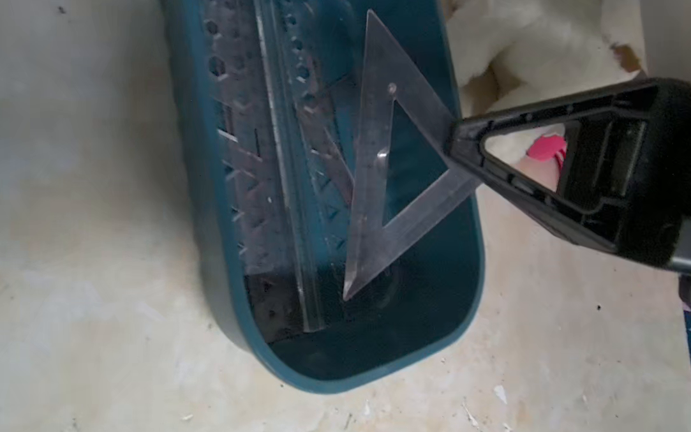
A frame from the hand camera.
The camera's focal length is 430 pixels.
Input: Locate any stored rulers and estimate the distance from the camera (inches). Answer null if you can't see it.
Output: (x=254, y=117), 10.0 inches
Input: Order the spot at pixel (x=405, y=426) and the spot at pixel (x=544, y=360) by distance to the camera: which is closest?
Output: Pretty sure it's the spot at pixel (x=405, y=426).
